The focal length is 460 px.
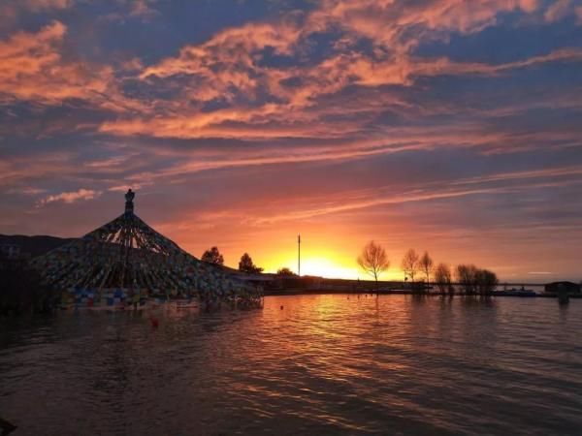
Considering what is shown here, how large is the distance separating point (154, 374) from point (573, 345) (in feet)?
80.1

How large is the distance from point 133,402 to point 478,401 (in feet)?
35.6

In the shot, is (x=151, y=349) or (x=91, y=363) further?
(x=151, y=349)

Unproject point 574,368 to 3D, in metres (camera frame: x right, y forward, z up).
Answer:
(12.54, 20.39, -6.66)

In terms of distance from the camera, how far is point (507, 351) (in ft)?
81.6

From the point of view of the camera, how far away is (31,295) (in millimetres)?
40531

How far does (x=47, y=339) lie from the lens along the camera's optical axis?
26578 millimetres

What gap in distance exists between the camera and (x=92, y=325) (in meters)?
33.7

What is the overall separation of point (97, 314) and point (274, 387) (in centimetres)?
3131

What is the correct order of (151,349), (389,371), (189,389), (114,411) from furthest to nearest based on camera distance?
(151,349) > (389,371) > (189,389) > (114,411)

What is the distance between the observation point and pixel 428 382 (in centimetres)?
1717

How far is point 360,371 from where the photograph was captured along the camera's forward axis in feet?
62.7

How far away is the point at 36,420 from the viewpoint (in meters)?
12.4

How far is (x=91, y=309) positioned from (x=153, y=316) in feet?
29.8

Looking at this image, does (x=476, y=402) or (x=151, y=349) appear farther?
(x=151, y=349)

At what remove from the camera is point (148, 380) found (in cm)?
1706

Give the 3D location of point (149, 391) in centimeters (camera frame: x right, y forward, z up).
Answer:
(-474, 1549, -585)

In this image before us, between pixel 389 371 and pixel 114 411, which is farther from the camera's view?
pixel 389 371

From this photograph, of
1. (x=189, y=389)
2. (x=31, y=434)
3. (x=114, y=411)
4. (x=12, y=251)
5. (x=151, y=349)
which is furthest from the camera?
(x=12, y=251)

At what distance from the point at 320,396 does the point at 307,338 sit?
1448 centimetres

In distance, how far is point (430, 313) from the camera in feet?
172

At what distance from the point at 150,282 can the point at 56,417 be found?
43495 millimetres

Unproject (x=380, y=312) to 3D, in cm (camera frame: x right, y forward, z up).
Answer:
(1050, 5400, -1107)
